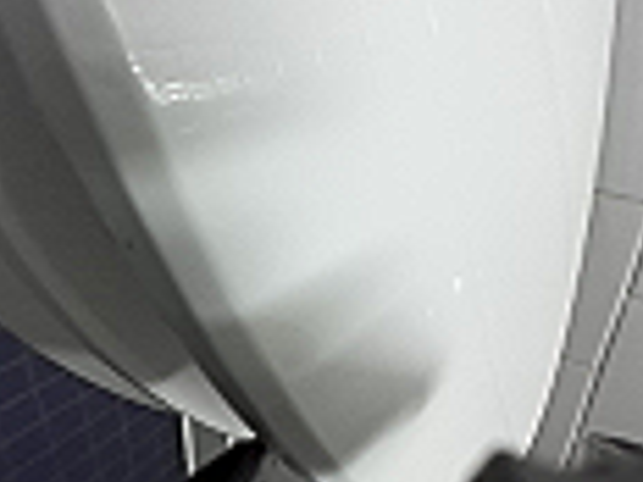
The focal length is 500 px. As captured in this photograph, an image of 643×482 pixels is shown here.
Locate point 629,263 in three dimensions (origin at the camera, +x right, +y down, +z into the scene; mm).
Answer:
(246, 18, 392)

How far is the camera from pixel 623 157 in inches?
14.71

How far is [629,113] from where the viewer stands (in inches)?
14.33

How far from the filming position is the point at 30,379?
0.624m

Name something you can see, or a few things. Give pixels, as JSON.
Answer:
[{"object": "lid", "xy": [401, 191]}]

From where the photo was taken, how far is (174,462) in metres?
0.894

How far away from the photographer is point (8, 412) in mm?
611

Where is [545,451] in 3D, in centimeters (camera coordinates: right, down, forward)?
(22.4, 21.1, 48.5)

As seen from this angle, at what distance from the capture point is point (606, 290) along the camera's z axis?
1.338 ft

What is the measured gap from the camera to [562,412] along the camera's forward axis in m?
0.461

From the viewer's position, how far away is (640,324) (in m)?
0.400

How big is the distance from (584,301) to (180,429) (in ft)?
2.349
